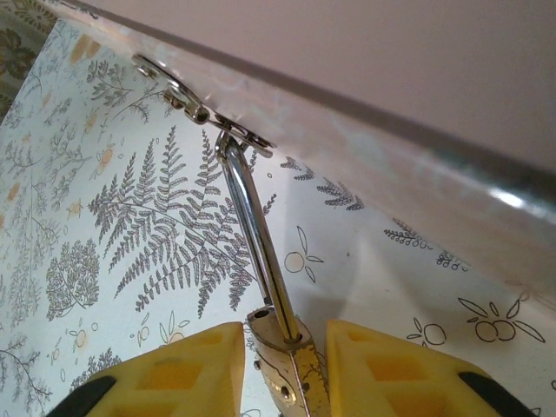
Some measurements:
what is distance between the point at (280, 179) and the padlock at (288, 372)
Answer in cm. 7.5cm.
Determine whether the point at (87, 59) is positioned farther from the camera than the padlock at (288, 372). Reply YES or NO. YES.
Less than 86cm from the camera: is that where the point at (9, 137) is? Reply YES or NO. YES.
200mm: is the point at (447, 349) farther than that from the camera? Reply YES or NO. NO.
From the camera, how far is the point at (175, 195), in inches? 7.1in.
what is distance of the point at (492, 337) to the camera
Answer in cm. 8.6cm.
